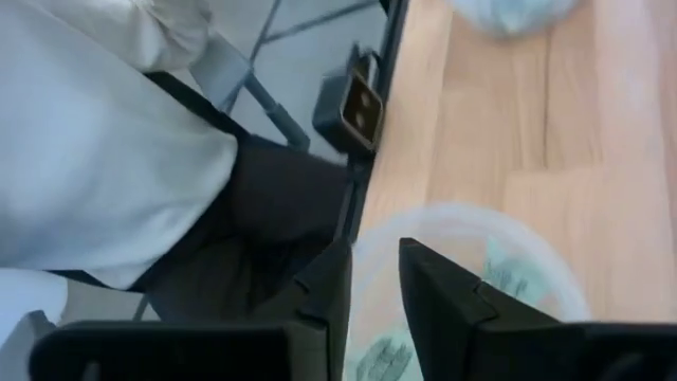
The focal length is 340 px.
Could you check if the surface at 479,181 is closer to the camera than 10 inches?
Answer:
yes
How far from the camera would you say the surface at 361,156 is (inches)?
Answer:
9.9
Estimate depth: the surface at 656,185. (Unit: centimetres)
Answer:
16.0
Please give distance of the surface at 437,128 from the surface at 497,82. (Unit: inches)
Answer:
2.0
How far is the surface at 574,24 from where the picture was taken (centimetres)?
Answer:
21.9
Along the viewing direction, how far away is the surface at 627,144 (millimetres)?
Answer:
174
